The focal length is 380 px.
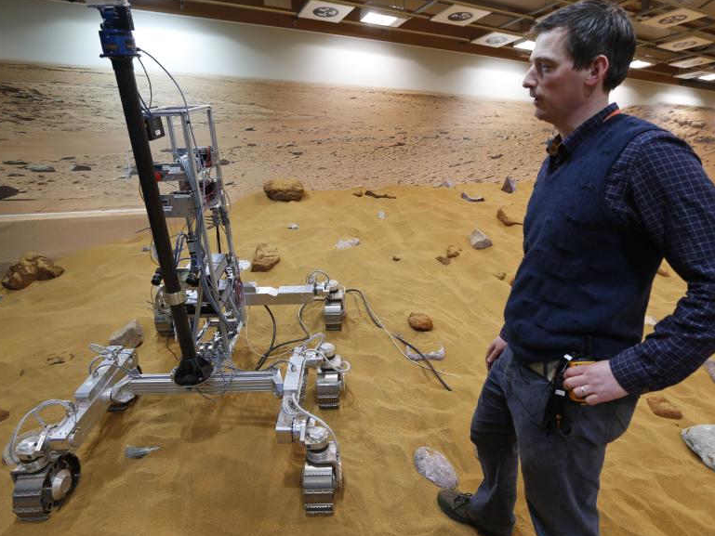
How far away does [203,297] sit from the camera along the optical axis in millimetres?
2322

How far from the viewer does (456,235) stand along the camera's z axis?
17.2 feet

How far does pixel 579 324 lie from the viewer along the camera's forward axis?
3.64 feet

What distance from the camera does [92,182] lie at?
4716mm

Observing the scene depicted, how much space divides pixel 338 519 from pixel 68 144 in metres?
5.05

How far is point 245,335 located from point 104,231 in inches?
114

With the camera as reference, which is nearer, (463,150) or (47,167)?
(47,167)

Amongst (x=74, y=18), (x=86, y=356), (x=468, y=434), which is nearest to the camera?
(x=468, y=434)

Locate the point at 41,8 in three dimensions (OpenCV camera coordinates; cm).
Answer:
(-351, -288, 416)

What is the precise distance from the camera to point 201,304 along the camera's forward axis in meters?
2.25

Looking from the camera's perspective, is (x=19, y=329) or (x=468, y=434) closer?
(x=468, y=434)

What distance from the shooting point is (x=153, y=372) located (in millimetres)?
2859

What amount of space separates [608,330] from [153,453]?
7.59ft

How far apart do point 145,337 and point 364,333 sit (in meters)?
1.82

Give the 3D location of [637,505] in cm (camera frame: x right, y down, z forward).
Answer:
(146, 124, 204)

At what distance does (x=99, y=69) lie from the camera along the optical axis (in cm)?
450

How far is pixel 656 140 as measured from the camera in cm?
94

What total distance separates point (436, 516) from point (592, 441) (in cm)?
108

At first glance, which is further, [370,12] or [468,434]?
[370,12]

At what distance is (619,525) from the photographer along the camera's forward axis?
1.93 meters

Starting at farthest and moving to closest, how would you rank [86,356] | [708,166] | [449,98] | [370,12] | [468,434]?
1. [708,166]
2. [449,98]
3. [370,12]
4. [86,356]
5. [468,434]

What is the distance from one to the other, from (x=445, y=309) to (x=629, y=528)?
82.4 inches

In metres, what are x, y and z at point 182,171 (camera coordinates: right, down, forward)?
(-0.94, -0.52, 2.04)
